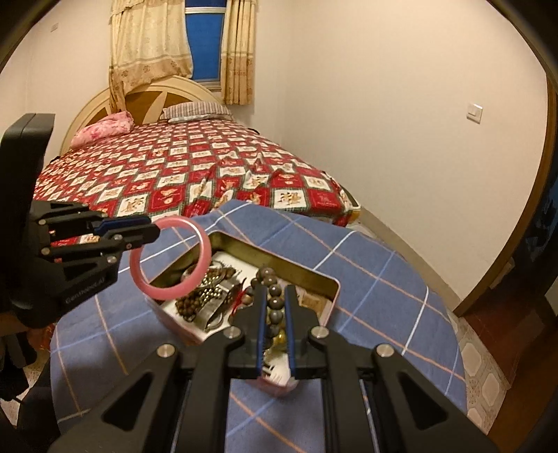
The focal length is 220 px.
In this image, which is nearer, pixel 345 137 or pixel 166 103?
pixel 345 137

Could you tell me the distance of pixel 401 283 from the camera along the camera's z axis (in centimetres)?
29.7

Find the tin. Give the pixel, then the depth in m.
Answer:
(279, 260), 0.281 m

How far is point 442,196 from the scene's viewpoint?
884mm

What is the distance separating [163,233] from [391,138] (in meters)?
1.348

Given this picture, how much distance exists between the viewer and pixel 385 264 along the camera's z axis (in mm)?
331

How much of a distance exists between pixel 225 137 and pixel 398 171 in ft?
3.426

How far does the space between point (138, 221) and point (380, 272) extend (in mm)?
345

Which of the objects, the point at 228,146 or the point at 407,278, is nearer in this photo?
the point at 407,278

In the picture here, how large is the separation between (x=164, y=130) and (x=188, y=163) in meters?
0.913

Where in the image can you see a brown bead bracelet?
[274,307]

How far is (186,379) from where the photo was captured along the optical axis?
0.204 ft

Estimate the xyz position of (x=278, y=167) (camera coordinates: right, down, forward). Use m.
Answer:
(0.020, -0.221, 0.646)

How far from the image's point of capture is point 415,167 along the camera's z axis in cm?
99.9

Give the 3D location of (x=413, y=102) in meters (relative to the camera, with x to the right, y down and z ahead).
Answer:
(0.819, -0.785, 0.847)

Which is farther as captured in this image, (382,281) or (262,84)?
(262,84)

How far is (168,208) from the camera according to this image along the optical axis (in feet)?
1.407

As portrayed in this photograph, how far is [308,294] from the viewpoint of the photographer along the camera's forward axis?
285mm

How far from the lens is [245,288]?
27.8 cm
